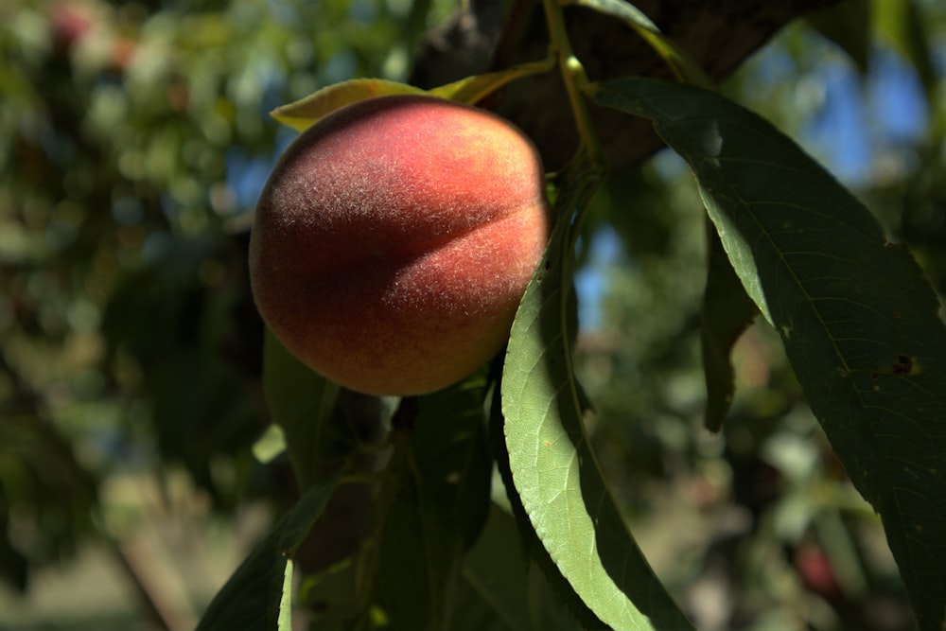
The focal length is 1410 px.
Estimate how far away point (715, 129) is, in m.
0.300
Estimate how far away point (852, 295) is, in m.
0.287
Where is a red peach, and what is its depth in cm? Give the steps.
Pixel: (400, 243)
Edges: (301, 359), (502, 121)
Size in the image = √((502 - 301)² + (359 - 121)²) = 312 px
Actual size ≈ 6.8 cm
Distance from the camera = focal length × actual size / size in the image = 1410 × 6.8 / 312 = 30.7 cm
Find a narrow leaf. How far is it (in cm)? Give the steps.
Pixel: (386, 88)
Edges: (270, 113), (553, 65)
Size in the image = √((553 - 270)² + (113 - 65)²) = 287 px
Actual size ≈ 6.9 cm
Distance from the camera = focal length × actual size / size in the image = 1410 × 6.9 / 287 = 33.9 cm
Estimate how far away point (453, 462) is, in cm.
34.7
